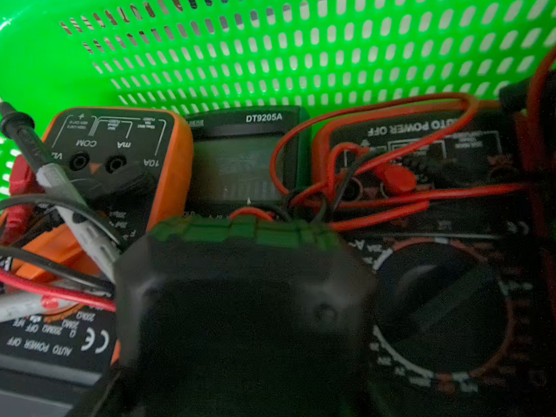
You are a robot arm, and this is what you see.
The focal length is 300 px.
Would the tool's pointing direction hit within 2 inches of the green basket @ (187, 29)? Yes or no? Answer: No
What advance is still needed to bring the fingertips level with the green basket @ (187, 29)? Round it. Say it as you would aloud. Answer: Four inches
